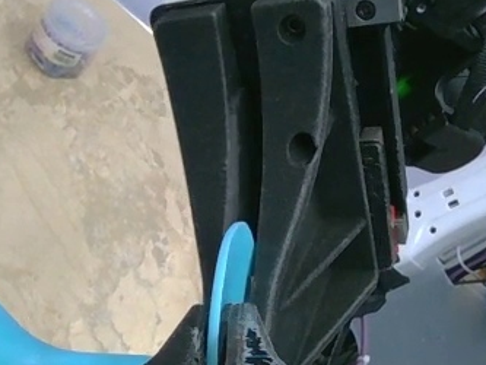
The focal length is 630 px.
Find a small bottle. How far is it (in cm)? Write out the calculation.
Location: (67, 34)
Edges: (43, 69), (88, 5)
Apparent size = sqrt((88 - 43)^2 + (69 - 5)^2) = 78 px
Physical size ≈ 7.5 cm
Depth = focal length * physical size / apparent size = 630 * 7.5 / 78 = 60.6 cm
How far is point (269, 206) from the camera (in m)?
0.18
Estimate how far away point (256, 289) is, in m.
0.17
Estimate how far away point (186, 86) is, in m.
0.19
